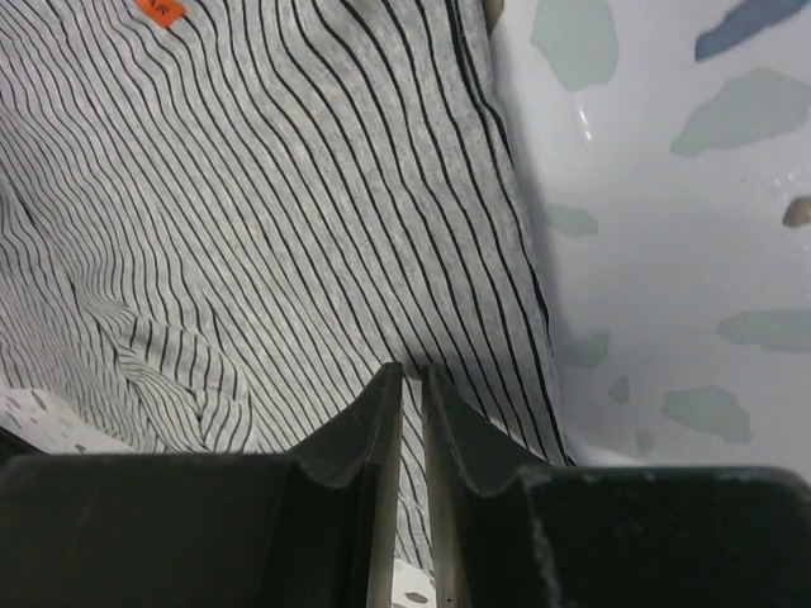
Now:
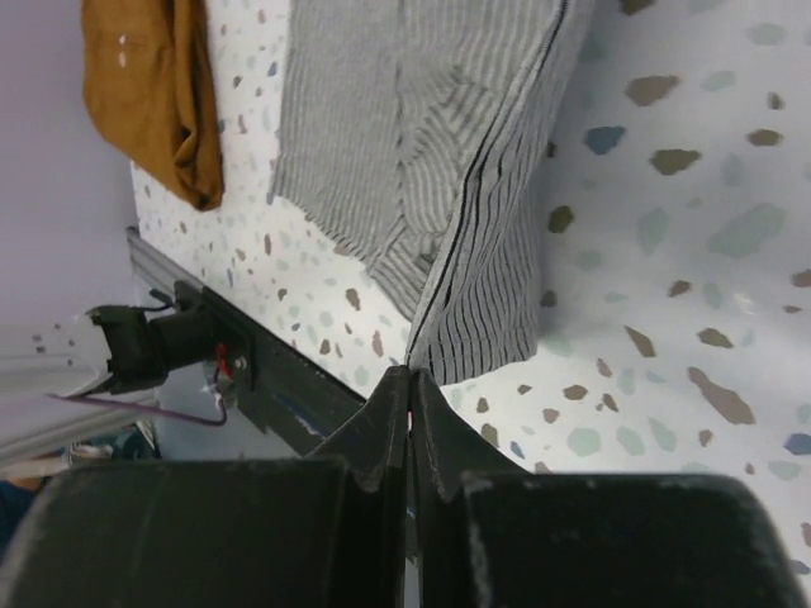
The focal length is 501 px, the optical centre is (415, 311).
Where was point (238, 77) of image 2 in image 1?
out of view
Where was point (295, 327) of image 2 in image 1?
hidden
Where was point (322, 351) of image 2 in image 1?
hidden
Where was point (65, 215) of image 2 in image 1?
out of view
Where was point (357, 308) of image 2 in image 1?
hidden
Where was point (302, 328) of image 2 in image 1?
hidden
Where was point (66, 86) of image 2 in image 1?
out of view
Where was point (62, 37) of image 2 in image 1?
out of view
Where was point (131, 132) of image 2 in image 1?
out of view
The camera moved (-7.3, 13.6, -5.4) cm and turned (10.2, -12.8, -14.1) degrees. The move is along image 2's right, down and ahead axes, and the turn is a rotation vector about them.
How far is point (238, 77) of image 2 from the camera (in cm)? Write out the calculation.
In image 1: out of view, so can't triangulate
Estimated depth ≈ 42.8 cm
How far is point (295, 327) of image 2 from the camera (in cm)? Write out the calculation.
In image 1: hidden, so can't triangulate
Estimated depth ≈ 46.1 cm
